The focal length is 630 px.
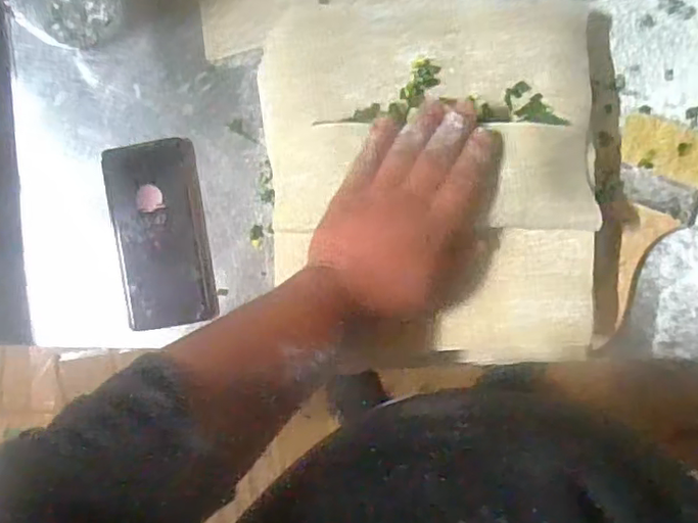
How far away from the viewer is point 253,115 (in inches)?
22.12

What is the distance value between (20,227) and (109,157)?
0.334 feet

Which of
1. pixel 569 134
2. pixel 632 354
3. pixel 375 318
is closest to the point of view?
pixel 375 318

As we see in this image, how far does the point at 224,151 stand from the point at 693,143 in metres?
0.40

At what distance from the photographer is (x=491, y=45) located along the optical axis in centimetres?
50.7

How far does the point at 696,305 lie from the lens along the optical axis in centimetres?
55.3

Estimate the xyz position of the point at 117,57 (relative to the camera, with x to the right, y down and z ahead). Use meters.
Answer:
(-0.213, -0.186, 0.570)

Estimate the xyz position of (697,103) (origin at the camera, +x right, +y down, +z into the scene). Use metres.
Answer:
(0.298, -0.135, 0.558)

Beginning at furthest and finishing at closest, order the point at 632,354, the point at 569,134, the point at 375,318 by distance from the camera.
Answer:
the point at 632,354
the point at 569,134
the point at 375,318

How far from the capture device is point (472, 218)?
1.489 ft

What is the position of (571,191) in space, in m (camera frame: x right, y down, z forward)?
(0.166, -0.052, 0.482)

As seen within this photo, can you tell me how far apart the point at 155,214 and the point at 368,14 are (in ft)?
0.81

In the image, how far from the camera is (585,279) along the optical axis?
1.639 feet

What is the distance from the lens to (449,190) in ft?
1.45

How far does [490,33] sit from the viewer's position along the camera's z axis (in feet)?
1.67

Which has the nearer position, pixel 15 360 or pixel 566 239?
pixel 566 239

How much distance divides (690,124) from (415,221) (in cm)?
28.8

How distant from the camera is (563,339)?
0.51m

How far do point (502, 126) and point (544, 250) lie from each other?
103 mm

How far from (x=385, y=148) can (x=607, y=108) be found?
231 millimetres

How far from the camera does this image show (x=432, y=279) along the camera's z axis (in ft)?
1.45

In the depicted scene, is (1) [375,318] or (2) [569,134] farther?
(2) [569,134]

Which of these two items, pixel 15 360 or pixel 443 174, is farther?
pixel 15 360
